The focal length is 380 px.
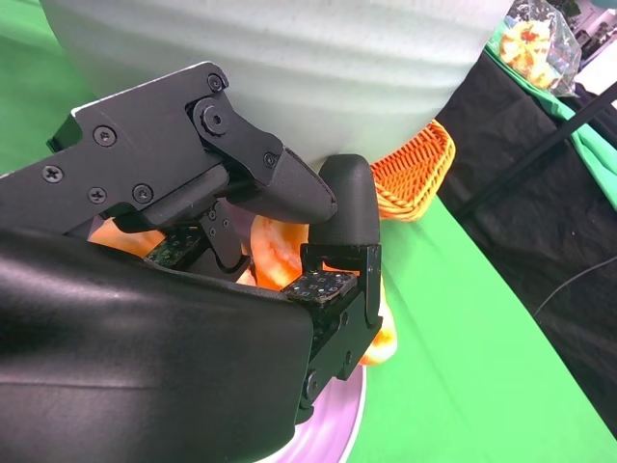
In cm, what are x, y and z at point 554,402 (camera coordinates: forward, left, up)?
(35.1, -23.0, -16.3)

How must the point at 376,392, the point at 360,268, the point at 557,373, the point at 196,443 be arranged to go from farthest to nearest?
the point at 557,373
the point at 376,392
the point at 360,268
the point at 196,443

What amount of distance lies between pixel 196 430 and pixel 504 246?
0.84 meters

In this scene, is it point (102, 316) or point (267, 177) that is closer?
point (102, 316)

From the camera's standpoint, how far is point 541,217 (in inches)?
29.06

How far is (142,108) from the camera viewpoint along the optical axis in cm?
8.7

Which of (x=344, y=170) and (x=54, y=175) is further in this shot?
(x=344, y=170)

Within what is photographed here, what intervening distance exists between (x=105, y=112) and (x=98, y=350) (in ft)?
0.17

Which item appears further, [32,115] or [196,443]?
[32,115]

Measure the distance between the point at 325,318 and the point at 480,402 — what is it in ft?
0.79

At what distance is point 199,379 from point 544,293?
2.689 feet

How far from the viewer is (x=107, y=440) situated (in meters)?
0.06

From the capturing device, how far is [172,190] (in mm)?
94

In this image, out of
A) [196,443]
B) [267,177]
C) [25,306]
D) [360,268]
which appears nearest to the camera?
[25,306]

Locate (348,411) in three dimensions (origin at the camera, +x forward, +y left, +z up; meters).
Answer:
(0.220, -0.022, -0.107)

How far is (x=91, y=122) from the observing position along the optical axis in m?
0.08

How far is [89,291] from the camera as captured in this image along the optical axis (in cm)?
6.3

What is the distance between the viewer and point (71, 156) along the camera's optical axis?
7.5cm

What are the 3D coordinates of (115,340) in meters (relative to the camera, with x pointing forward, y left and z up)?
(0.064, 0.034, -0.019)

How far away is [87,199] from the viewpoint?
0.08 meters

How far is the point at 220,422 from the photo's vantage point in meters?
0.08

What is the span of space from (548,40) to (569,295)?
0.54m

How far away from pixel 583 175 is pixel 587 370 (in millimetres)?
357
